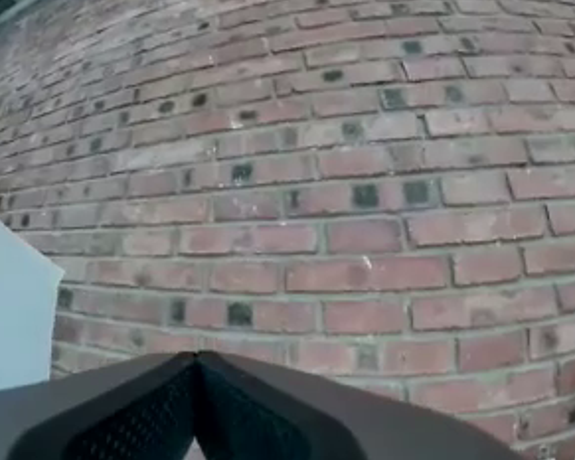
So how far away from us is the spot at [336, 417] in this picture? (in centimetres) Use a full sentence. The spot at [336, 417] appears at a camera distance of 7.2 centimetres.
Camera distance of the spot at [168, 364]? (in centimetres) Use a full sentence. The spot at [168, 364] is at a depth of 9.3 centimetres.
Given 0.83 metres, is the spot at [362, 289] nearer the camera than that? Yes
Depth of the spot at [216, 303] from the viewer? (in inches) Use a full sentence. From where the picture was taken, the spot at [216, 303] is about 17.6 inches away.
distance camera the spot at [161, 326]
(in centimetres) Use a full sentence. The spot at [161, 326] lies at roughly 44.5 centimetres from the camera.
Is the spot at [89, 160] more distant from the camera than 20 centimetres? Yes
